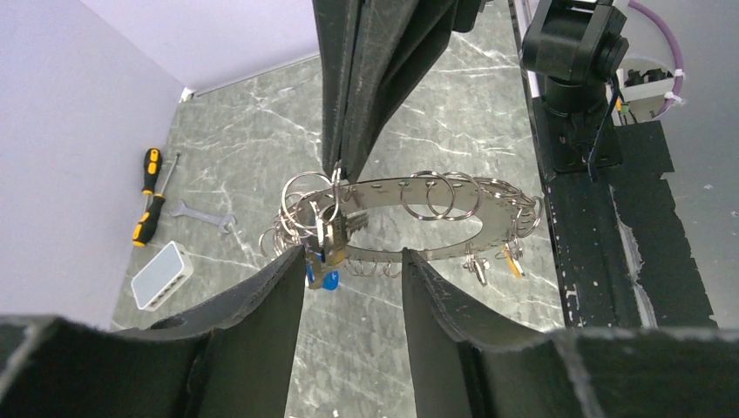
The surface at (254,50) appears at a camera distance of 0.765 m.
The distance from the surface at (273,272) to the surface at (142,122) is 0.804 m.
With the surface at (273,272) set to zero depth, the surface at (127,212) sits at 0.598 m.
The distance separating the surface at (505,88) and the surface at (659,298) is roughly 0.312 m.
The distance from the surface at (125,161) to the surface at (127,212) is 0.098 m.
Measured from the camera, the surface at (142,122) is 0.760 m away.
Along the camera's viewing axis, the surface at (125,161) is 0.717 m out.
